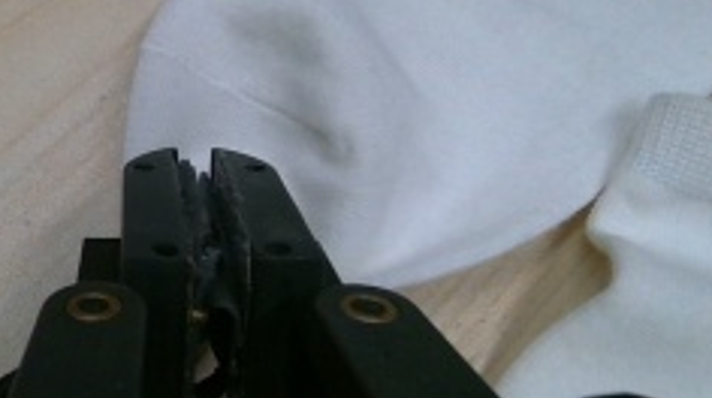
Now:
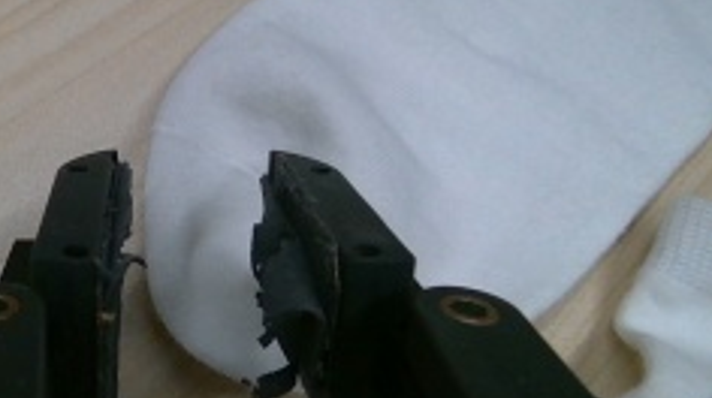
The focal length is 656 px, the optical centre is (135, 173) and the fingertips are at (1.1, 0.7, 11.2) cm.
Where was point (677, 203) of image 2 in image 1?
[657, 101]
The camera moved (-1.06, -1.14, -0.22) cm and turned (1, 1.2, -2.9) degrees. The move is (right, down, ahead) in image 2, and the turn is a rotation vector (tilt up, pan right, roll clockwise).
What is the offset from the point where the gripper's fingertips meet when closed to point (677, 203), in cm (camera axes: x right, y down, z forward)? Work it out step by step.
Same point in image 1: (657, 101)
Lens distortion: small
Without the rotation = (657, 101) rotated by (-1, -1.2, 2.9) degrees = (637, 139)
Disparity in y = 139 - 203 = -64 px
Pixels from centre = 139 - 173 = -34 px
Depth = (focal length * move down - pixels from centre * move ahead) / disparity = (656 * (-1.14) - (-34) * (-0.22)) / (-64) = (-747.84 - 7.48) / (-64) = -755.32 / (-64) = 11.8 cm
Right of the camera ~ 9.9 cm
Down from the camera ~ 0.5 cm
Offset = (right, down, depth) - fingertips = (9.9, 0.5, 11.8) - (1.1, 0.7, 11.2) = (8.8, -0.2, 0.6) cm
Between the fingers? no
